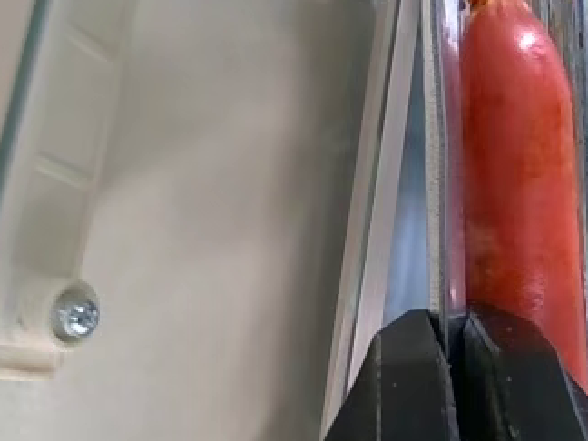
What's the as-the-crow-flies distance from the surface at 545,57 to the surface at 568,440 in centimetres?
Answer: 5.6 centimetres
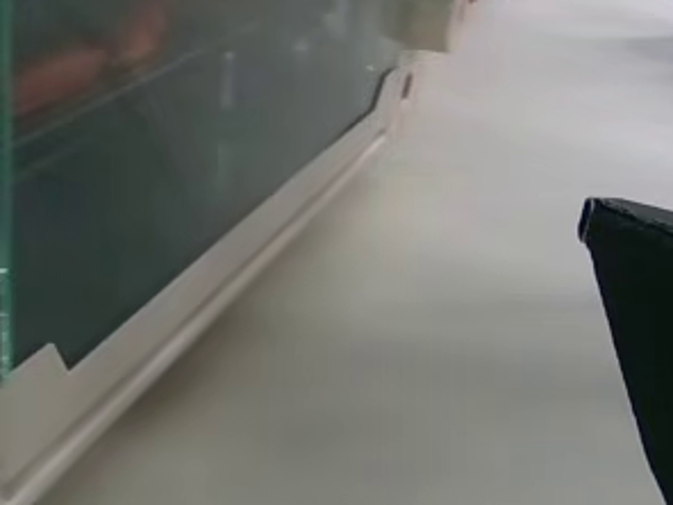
What's the as-the-crow-flies distance from the surface at 73,387 to the surface at 371,148 in centimetres?
Answer: 21.4 centimetres
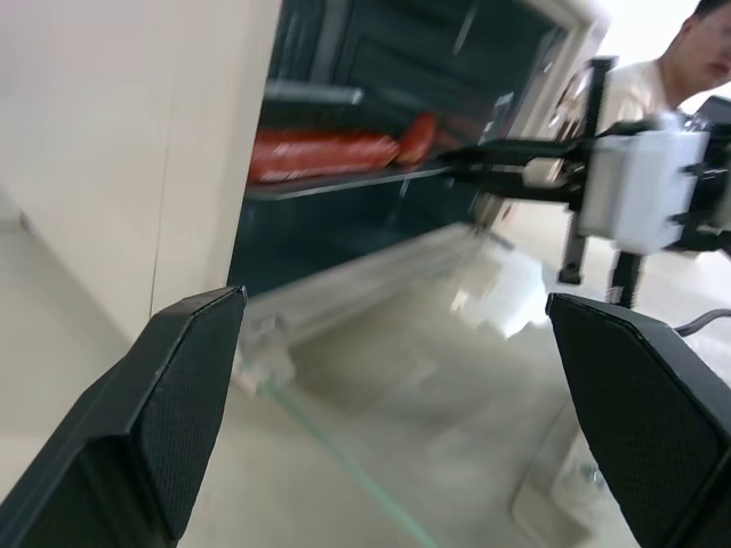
What's the as-the-crow-flies distance from the surface at 235,70 to the person located at 697,58 in centimetres?
Answer: 109.9 centimetres
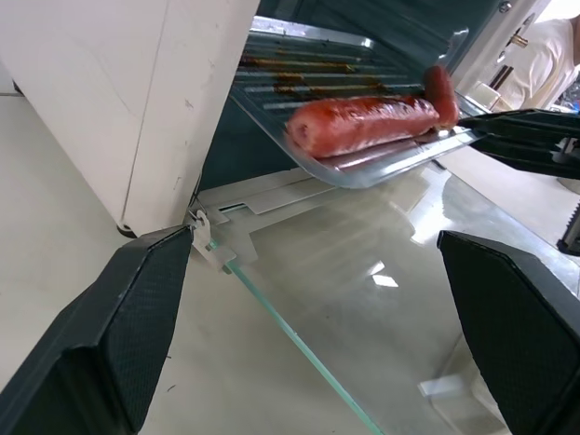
What's the as-the-crow-flies distance from the surface at 466,226 to the tray located at 300,86 in centimetres?
Answer: 20.4 centimetres
